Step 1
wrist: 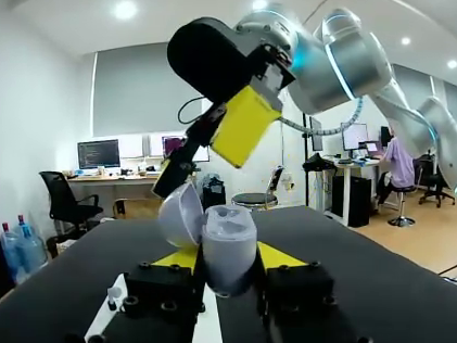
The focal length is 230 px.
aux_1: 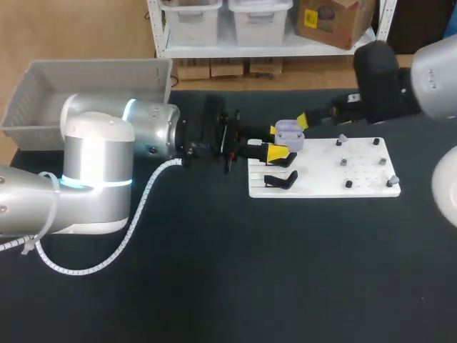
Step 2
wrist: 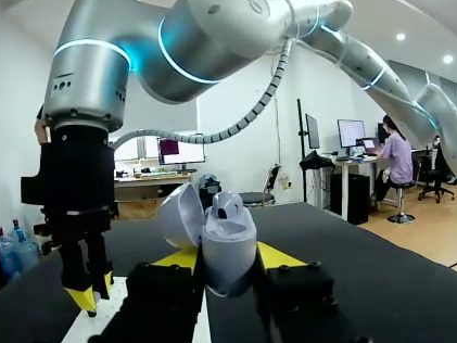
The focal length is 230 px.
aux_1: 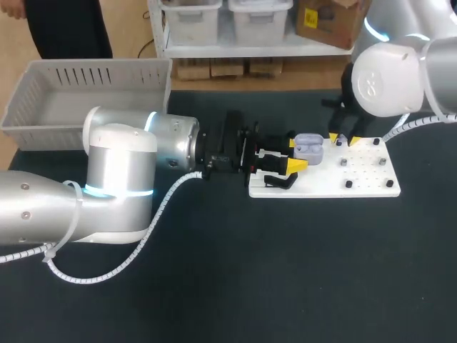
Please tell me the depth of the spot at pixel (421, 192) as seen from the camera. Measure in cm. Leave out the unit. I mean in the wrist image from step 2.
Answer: 245
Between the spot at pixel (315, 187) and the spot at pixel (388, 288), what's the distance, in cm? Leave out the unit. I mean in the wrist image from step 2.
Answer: 277
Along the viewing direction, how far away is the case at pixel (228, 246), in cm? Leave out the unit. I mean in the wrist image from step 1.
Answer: 11
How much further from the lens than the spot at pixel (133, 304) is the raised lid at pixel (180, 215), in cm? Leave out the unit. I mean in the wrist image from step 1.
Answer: 4
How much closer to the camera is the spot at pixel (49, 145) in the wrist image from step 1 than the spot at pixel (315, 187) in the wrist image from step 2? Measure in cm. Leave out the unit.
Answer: 73
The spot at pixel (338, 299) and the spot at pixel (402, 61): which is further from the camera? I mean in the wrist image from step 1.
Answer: spot at pixel (402, 61)
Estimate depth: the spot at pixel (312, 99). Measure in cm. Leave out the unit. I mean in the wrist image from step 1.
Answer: 32
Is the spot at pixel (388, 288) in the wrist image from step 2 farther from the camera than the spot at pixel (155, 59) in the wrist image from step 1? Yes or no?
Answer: no
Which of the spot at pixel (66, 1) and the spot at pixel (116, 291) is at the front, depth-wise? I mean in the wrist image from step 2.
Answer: spot at pixel (116, 291)
